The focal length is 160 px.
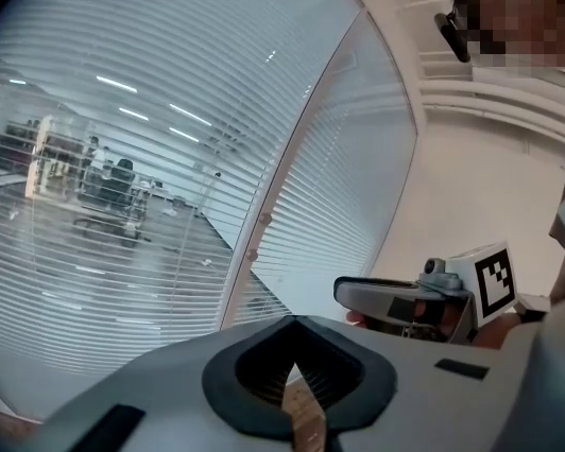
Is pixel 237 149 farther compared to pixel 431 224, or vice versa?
pixel 431 224

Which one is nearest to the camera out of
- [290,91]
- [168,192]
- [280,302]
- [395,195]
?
[168,192]

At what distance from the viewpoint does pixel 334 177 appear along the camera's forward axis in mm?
566

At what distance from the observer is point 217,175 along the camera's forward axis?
0.33 metres

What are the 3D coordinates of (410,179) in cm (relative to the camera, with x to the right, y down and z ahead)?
(113.7, -43.5, 118.0)

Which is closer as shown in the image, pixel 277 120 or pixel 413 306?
pixel 413 306

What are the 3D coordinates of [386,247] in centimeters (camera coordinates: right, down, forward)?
(87.0, 17.5, 119.2)

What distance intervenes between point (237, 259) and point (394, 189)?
1.15 m

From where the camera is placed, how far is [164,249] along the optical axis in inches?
11.70

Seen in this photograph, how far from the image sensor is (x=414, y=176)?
117.1cm

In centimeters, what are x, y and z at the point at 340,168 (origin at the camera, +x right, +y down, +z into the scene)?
(21.7, -22.3, 57.3)

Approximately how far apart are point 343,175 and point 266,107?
38.6cm

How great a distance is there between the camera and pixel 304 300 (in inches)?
26.78

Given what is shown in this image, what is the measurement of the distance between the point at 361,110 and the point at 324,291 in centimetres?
86.5

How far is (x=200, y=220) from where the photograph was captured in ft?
1.09

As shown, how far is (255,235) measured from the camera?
42.0 centimetres

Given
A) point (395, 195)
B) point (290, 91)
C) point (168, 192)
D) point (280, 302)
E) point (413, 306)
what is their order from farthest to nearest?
point (395, 195) → point (280, 302) → point (290, 91) → point (168, 192) → point (413, 306)

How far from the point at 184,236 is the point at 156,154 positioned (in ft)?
0.56

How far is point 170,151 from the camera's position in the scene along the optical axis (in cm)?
26.0

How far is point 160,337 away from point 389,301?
524 mm

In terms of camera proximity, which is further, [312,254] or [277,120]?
[312,254]

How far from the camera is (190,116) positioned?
0.853ft

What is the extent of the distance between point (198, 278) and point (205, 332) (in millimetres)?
198
